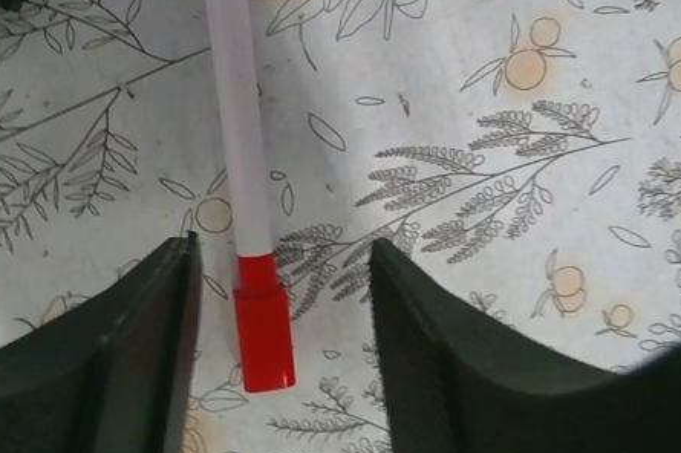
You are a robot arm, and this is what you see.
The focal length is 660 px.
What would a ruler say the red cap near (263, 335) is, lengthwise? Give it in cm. approximately 3.3 cm
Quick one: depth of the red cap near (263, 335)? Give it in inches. approximately 6.3 in
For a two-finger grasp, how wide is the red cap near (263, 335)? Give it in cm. approximately 1.3 cm
